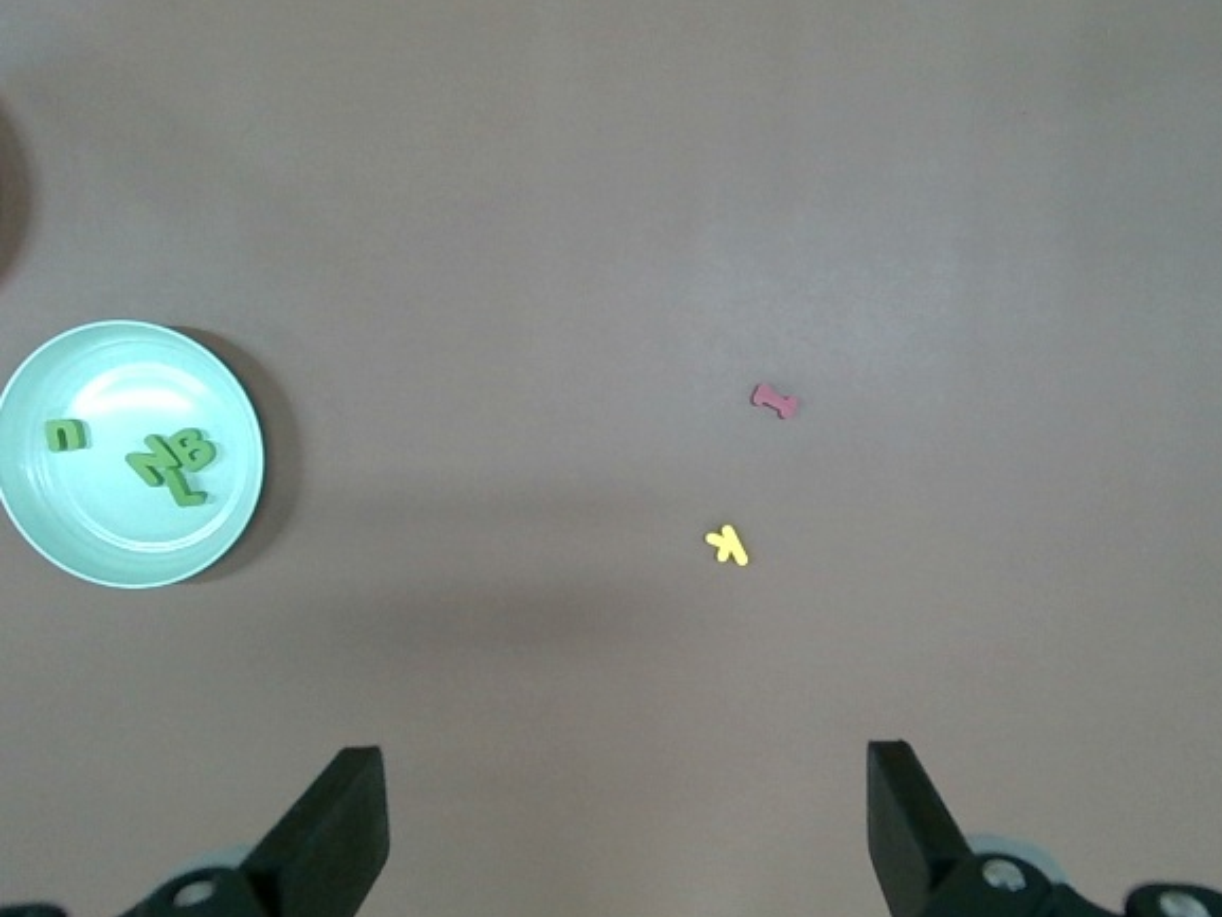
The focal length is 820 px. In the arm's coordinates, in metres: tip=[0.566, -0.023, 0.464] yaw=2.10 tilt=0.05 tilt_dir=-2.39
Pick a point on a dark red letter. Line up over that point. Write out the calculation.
Dark red letter: at (771, 401)
Where the gripper would land: (669, 495)
Gap right in the image ≈ 0.075 m
Gap up in the image ≈ 0.067 m
Image right, in the arm's axes = (cos(yaw), sin(yaw)) = (cos(2.10), sin(2.10)) = (-0.505, 0.863)
Image up, in the arm's axes = (-sin(yaw), cos(yaw)) = (-0.863, -0.505)
Move = gap right × image right + gap up × image up = 0.075 × (-0.505, 0.863) + 0.067 × (-0.863, -0.505) = (-0.096, 0.031) m
Goal = tip + move = (0.566, -0.023) + (-0.096, 0.031) = (0.470, 0.008) m
Distance to move = √((-0.096)² + 0.031²) = 0.101 m
Lined up already (within 0.02 m)? 0.101 ≥ 0.02, so no
